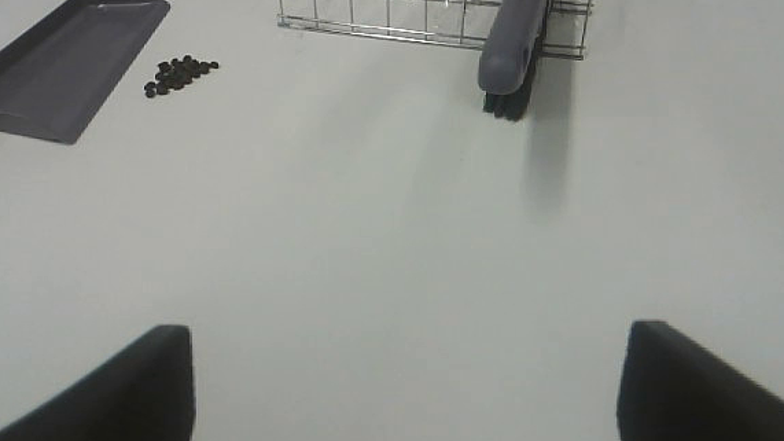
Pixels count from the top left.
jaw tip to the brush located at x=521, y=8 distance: 408 millimeters
